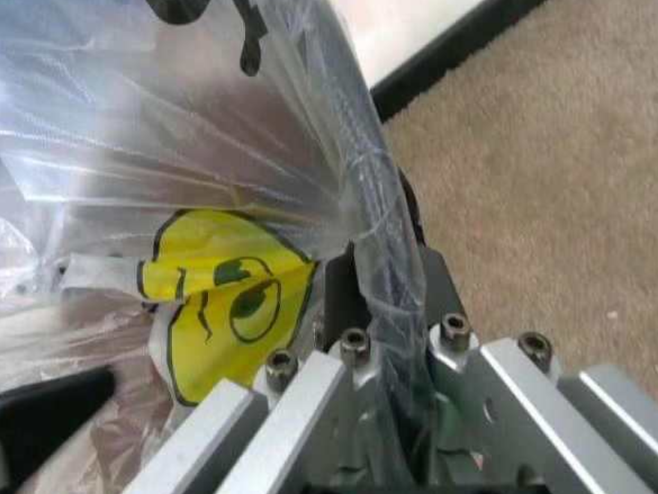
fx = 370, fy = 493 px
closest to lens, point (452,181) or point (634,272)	point (634,272)
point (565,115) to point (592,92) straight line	1.4 in
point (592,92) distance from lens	16.2 in
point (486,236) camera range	16.0 in
